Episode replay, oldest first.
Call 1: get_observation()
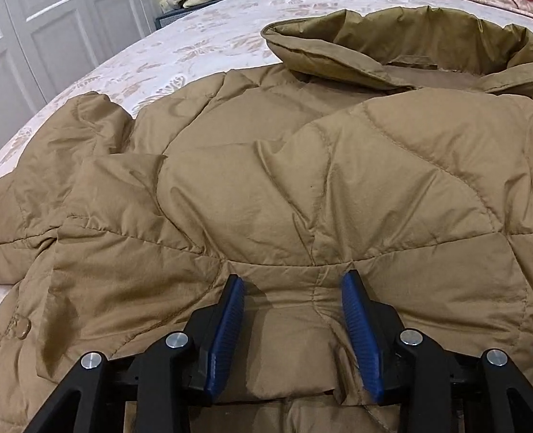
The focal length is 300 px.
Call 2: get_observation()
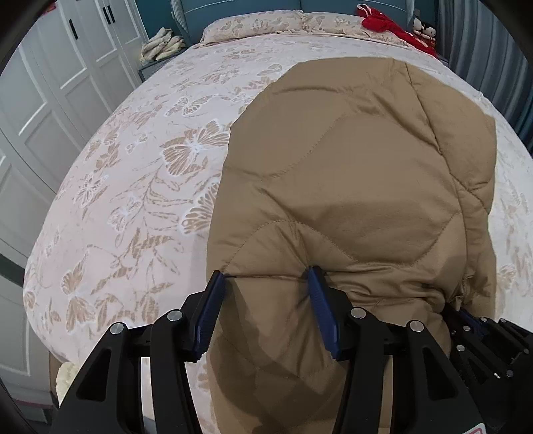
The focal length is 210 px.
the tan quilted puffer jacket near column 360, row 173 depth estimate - 0.096 m.
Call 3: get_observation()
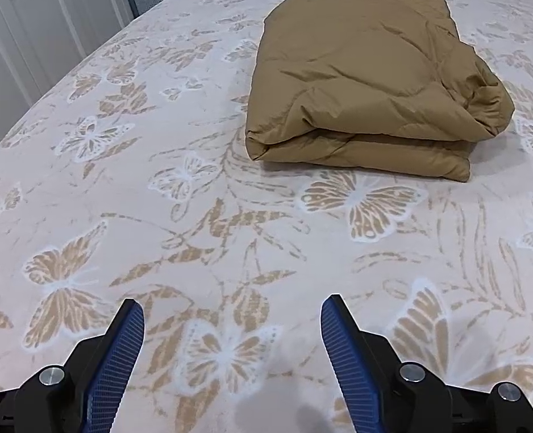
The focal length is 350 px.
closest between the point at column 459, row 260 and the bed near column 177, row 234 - The point at column 459, row 260.
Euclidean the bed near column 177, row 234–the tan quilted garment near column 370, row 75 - 0.221 m.
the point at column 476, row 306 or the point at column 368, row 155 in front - The point at column 476, row 306.
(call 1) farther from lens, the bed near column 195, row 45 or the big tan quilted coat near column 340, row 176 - The bed.
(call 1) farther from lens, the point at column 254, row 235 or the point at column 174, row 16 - The point at column 174, row 16.
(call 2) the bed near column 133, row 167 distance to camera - 0.324 m.
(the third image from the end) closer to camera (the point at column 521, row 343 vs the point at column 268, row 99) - The point at column 521, row 343.
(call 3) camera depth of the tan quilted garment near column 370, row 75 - 0.286 m.
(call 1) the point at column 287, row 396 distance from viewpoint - 0.087 m.
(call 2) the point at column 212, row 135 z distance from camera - 0.330 m.
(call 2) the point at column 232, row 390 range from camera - 0.096 m.
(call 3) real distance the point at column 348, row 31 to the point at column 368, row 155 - 0.136 m.
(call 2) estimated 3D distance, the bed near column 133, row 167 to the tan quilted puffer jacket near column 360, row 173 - 0.390 m.
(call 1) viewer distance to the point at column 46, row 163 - 0.181 m.
